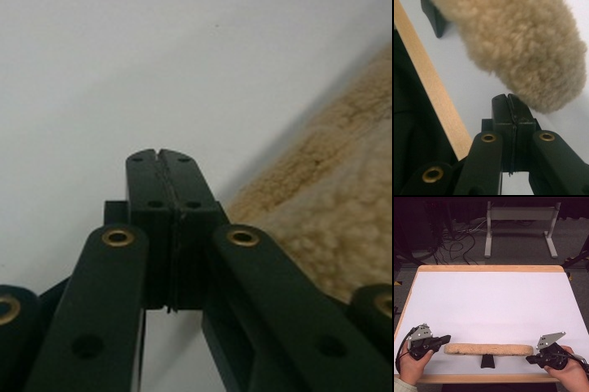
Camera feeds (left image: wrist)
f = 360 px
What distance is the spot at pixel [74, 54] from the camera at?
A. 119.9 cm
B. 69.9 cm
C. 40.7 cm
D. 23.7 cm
D.

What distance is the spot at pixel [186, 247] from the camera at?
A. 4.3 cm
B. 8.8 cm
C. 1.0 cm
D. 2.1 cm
B.

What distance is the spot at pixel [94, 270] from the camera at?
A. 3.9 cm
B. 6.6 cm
B.

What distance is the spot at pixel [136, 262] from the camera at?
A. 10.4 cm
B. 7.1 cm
B.

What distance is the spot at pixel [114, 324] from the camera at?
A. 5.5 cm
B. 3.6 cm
A.

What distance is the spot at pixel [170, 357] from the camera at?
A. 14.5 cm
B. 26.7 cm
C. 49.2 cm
A.

